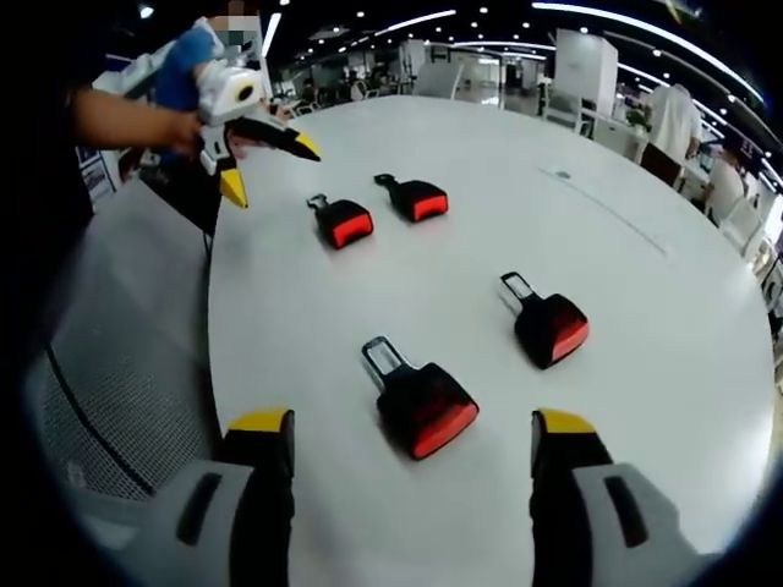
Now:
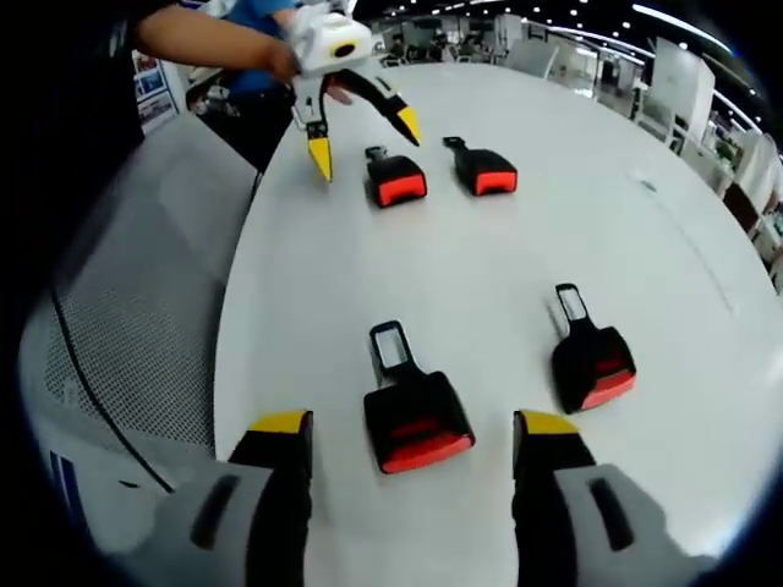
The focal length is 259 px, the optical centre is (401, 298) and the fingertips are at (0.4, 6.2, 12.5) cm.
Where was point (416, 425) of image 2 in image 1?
[429, 407]
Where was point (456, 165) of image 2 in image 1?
[392, 199]
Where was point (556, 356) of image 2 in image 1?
[517, 328]
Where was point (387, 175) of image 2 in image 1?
[335, 219]
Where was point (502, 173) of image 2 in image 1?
[433, 198]
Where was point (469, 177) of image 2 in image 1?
[405, 208]
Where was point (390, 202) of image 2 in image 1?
[344, 242]
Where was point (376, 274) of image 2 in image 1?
[347, 304]
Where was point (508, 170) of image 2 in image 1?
[438, 194]
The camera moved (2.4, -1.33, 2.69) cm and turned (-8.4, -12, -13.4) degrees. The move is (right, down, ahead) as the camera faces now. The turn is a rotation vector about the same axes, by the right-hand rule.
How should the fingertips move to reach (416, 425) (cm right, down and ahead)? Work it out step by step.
Same point in image 1: (429, 407)
Lens distortion: small
Without the rotation = (429, 407) rotated by (8.4, 12, 13.4) degrees = (461, 377)
Parallax in y = 377 - 425 = -48 px
Pixels from centre = 377 - 298 = 79 px
Depth = (focal length * move down - pixels from centre * move ahead) / parallax = (259 * (-1.33) - 79 * 2.69) / (-48) = (-344.47 - 212.51) / (-48) = -556.98 / (-48) = 11.6 cm
Right of the camera ≈ 0.8 cm
Down from the camera ≈ 6.2 cm
From the fingertips = (right, down, depth) - fingertips = (0.8, 6.2, 11.6) - (0.4, 6.2, 12.5) = (0.4, 0.0, -0.9) cm
Between the fingers? yes
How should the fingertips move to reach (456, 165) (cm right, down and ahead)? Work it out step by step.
Same point in image 1: (392, 199)
Lens distortion: too large to triangulate
Depth by eye ≈ 25.7 cm
Right of the camera ≈ 6.2 cm
Down from the camera ≈ -14.9 cm
From the fingertips = (right, down, depth) - fingertips = (6.2, -14.9, 25.7) - (0.4, 6.2, 12.5) = (5.8, -21.1, 13.2) cm
Between the fingers? no
